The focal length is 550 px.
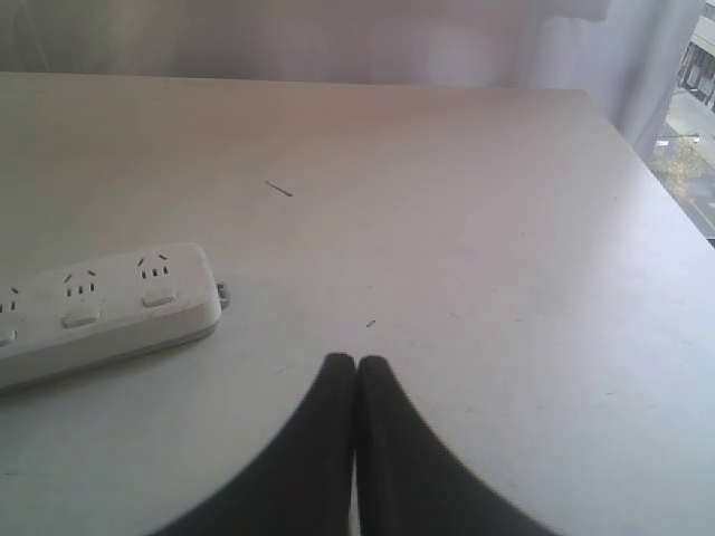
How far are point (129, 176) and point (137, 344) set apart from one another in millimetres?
231

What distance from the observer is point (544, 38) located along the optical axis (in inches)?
26.69

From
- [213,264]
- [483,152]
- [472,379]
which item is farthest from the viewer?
[483,152]

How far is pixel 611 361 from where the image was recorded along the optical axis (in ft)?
1.05

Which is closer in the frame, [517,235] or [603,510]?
[603,510]

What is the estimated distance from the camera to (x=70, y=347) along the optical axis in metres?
0.29

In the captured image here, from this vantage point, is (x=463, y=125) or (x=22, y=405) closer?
(x=22, y=405)

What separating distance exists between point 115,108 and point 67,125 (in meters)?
0.06

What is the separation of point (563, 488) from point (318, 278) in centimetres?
19.4

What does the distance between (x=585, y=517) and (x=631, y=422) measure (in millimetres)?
64

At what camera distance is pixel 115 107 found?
62.1cm

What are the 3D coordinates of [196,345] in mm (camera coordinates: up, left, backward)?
(-62, 95, -330)

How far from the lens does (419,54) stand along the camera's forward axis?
2.298 ft

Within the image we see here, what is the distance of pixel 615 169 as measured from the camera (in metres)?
0.51

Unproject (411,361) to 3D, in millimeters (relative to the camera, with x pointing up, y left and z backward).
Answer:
(-69, -33, -319)

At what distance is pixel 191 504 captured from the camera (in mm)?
251

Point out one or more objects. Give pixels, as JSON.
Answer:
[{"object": "switch", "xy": [158, 298]}]

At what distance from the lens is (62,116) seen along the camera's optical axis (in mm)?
598
